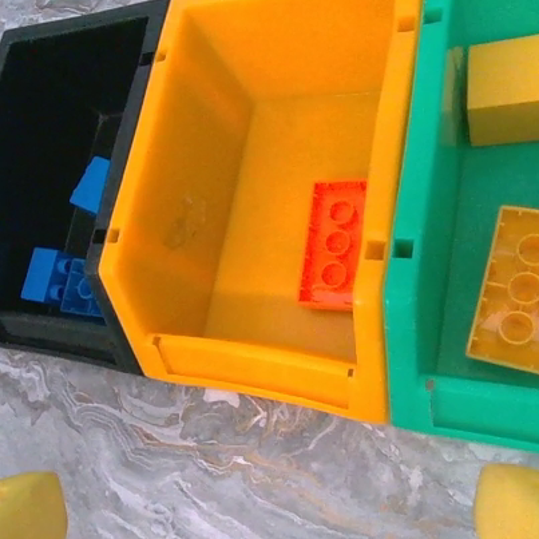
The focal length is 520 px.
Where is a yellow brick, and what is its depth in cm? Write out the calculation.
Pixel: (524, 87)
Opposite edges: (520, 38), (529, 140)
Apparent size = √((529 - 520)² + (140 - 38)²) = 102 px
Physical size ≈ 4.3 cm
Depth = focal length × physical size / apparent size = 520 × 4.3 / 102 = 21.9 cm
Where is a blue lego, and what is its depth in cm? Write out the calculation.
Pixel: (84, 198)
Opposite edges: (82, 207), (105, 159)
Apparent size = √((105 - 82)² + (207 - 159)²) = 53 px
Physical size ≈ 3.1 cm
Depth = focal length × physical size / apparent size = 520 × 3.1 / 53 = 30.4 cm
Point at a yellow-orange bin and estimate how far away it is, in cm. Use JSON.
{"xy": [278, 91], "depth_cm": 28.9}
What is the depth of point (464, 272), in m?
0.23
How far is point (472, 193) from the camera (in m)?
0.24
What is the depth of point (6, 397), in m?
0.34
